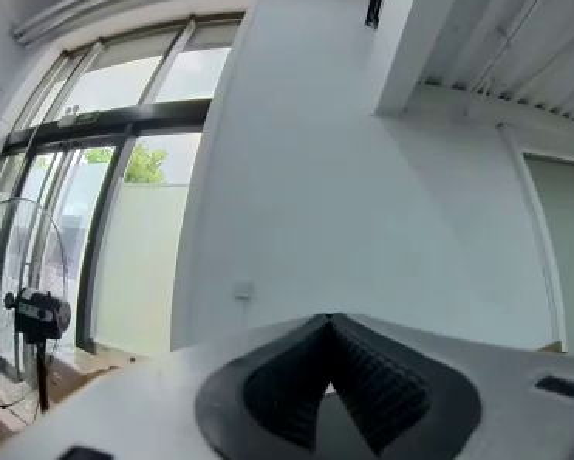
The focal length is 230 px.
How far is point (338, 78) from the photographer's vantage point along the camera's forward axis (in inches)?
60.30

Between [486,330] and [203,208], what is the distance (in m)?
1.781

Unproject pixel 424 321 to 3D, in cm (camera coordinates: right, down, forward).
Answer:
(70.2, 50.2, 107.4)

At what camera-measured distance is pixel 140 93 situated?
2058 millimetres

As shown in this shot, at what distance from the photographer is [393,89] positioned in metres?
1.195

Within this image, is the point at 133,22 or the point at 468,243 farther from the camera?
the point at 133,22

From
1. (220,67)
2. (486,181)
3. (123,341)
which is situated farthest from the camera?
(220,67)

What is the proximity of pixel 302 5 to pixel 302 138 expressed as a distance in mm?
1912

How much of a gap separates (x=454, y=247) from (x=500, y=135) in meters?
1.185

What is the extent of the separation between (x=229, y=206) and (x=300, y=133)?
64.3 centimetres

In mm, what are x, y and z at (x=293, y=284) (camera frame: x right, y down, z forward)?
(28, 278, 1197)

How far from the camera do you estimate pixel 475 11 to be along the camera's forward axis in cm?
73.2

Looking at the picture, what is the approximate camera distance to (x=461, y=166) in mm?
1285

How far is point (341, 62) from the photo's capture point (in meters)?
1.575

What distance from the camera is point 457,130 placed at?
4.467ft

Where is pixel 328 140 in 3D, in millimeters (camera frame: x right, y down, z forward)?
(258, -571, 1393)

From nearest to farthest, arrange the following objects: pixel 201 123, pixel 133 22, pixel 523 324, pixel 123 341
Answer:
1. pixel 523 324
2. pixel 123 341
3. pixel 201 123
4. pixel 133 22

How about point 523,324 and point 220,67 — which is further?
point 220,67

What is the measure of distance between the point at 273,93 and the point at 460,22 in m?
1.365

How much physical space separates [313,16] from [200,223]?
2.294 m

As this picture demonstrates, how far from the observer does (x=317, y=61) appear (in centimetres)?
159.3

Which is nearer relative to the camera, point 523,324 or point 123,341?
point 523,324

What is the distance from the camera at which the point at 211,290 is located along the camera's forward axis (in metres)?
1.224
